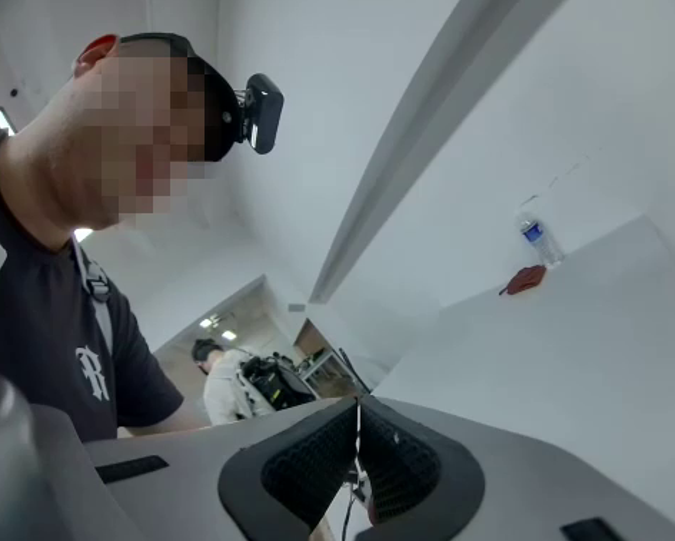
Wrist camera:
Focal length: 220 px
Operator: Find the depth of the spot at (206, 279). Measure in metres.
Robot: 2.266 m
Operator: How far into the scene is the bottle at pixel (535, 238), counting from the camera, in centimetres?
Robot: 51.3 cm
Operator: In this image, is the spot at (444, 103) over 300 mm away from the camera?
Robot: Yes
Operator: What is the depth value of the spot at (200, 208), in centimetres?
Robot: 214.3 cm
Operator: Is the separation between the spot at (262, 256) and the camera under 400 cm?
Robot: Yes
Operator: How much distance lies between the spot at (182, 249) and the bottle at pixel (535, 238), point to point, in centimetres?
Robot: 298.2 cm
